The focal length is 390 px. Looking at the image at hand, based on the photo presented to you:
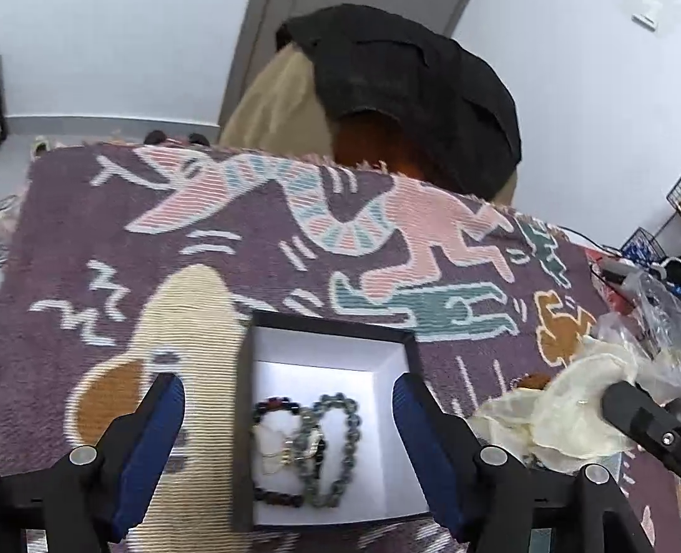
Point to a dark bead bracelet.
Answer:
(277, 403)

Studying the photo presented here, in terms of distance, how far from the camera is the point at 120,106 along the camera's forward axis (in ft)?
4.41

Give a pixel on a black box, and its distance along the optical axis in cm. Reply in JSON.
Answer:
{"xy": [247, 406], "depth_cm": 17.6}

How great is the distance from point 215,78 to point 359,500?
1629 millimetres

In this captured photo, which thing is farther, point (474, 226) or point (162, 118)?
point (162, 118)

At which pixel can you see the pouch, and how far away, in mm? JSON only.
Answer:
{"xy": [564, 419], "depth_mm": 139}

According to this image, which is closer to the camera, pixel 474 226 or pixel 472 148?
pixel 474 226

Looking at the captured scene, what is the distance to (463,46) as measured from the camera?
4.652 ft

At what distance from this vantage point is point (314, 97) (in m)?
0.51

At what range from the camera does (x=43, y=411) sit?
16.3cm

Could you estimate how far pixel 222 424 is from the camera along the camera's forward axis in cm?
21.5

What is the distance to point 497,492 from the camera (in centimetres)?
6.6

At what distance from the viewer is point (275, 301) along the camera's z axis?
0.29m

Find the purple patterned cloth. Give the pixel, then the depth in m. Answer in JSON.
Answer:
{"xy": [83, 231], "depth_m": 0.250}

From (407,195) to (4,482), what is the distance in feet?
1.38

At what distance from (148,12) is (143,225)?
4.444 ft

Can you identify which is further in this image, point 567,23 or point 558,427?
point 567,23

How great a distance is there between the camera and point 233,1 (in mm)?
1154

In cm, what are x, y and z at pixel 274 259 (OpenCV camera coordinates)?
(-5.5, -1.4, 31.8)

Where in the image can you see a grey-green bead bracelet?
(349, 437)

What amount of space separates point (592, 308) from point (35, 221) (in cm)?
69.9

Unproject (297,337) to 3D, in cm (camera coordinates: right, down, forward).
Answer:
(-2.6, 3.7, 22.9)
